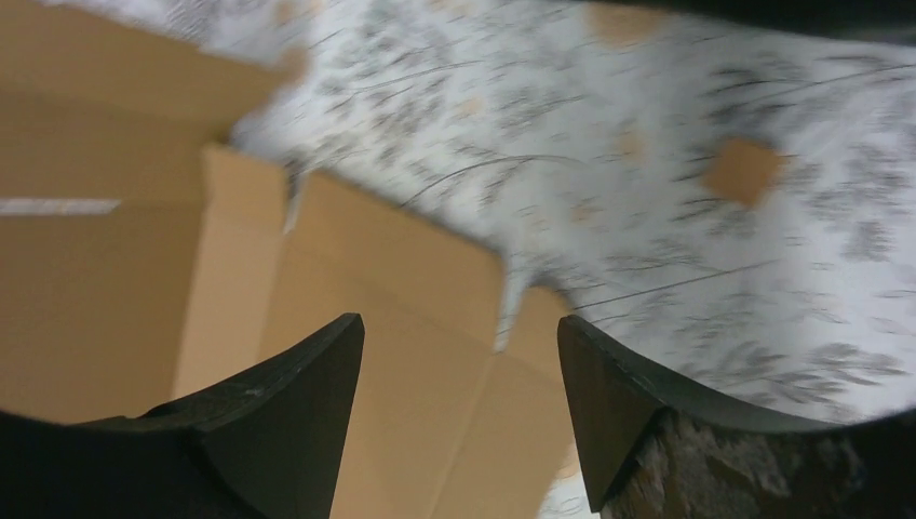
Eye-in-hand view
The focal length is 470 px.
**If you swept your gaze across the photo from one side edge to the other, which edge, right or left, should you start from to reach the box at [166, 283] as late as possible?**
Right.

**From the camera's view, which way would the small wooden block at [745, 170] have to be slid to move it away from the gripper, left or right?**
Right.

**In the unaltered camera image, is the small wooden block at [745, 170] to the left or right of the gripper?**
Right.

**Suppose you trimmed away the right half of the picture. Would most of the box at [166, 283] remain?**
Yes.

